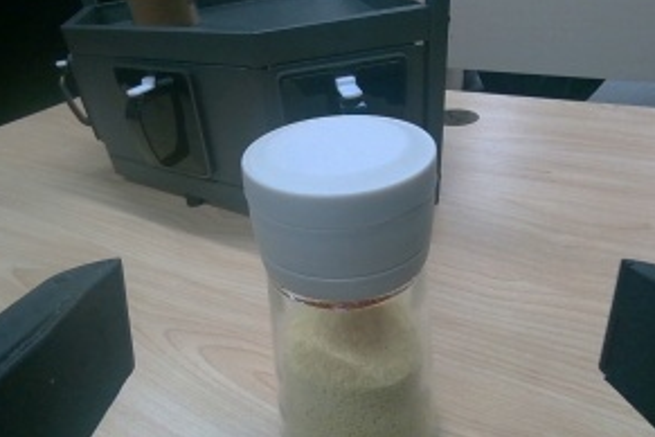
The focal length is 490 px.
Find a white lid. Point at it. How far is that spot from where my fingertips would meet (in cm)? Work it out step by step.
Where the fingertips would meet: at (360, 269), depth ≈ 11.2 cm
White lid: at (341, 170), depth ≈ 15.6 cm
Ahead = object depth - fingertip depth = 15.6 - 11.2 = 4.4 cm
Right of the fingertips ≈ -0.3 cm
Down from the fingertips ≈ -2.9 cm
Total distance = sqrt(ahead^2 + right^2 + down^2) = sqrt(4.4^2 + (-0.3)^2 + (-2.9)^2) = 5.3 cm
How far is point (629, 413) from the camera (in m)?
0.250
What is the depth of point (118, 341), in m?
0.086
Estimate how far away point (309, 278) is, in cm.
16.6
